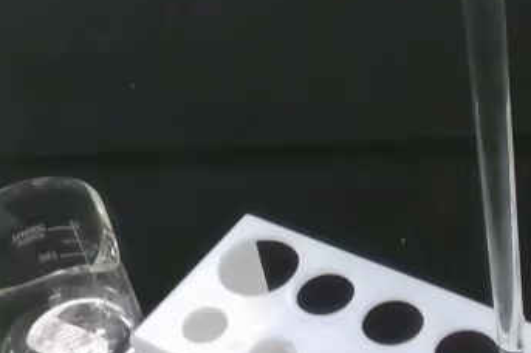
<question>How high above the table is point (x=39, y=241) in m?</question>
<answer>0.065 meters</answer>
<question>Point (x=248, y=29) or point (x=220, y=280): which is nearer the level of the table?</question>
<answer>point (x=248, y=29)</answer>
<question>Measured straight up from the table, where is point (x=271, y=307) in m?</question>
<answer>0.089 meters</answer>
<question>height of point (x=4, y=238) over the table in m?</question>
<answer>0.076 meters</answer>
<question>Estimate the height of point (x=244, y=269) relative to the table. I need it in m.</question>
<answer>0.077 meters</answer>
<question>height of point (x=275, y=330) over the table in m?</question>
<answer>0.089 meters</answer>
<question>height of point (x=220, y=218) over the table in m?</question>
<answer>0.000 meters</answer>
